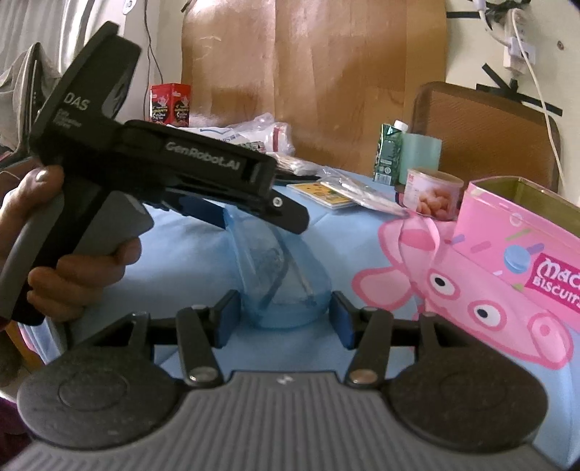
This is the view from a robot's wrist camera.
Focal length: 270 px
the spot at <183, 16> distance from lens (m) = 0.643
camera depth of the spot at <380, 330> (m) = 0.077
the spot at <410, 112> depth (m) = 0.495
nearer the camera, the spot at <81, 67> or the spot at <286, 72> = spot at <81, 67>
the spot at <250, 427> distance from lens (m) = 0.040
the spot at <431, 75> depth from viewpoint (m) = 0.435
